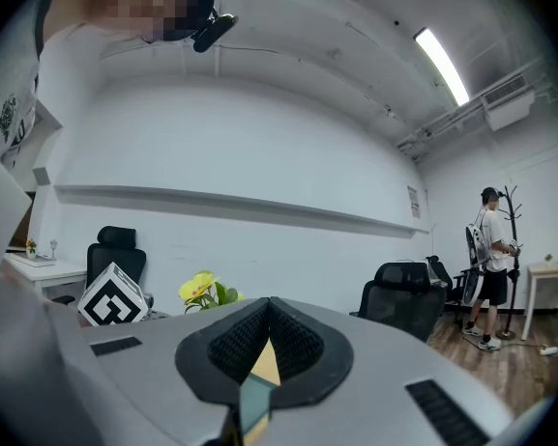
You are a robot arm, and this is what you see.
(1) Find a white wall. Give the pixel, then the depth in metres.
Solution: [249, 144], 1.22 meters
